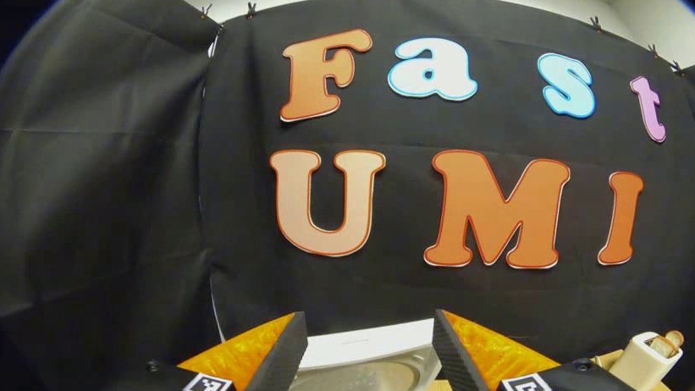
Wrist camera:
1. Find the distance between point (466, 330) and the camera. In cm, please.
about 10.9 cm
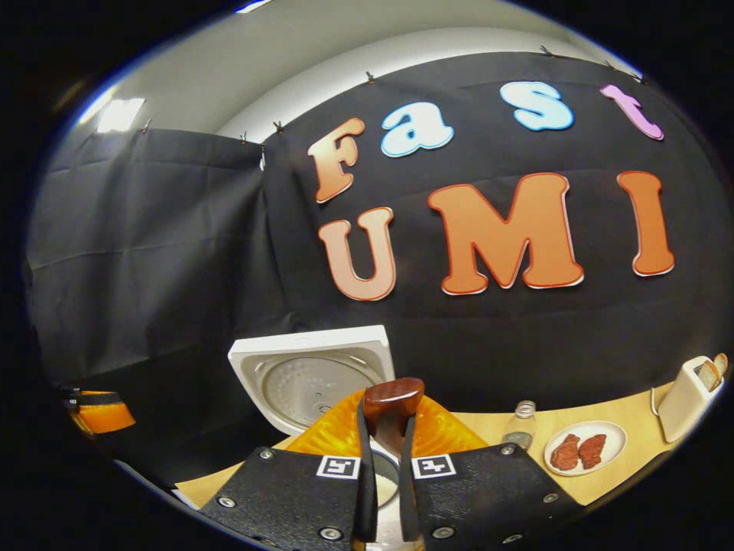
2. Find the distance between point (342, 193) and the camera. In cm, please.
about 77.2 cm
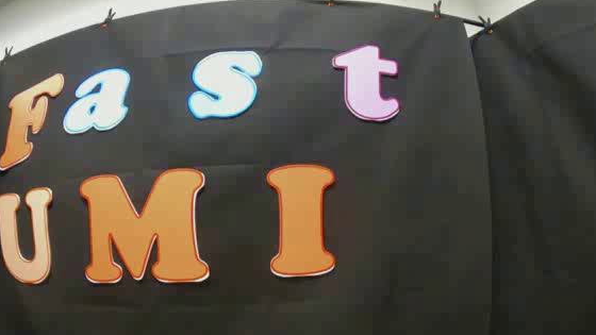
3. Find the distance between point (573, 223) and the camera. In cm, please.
about 56.7 cm
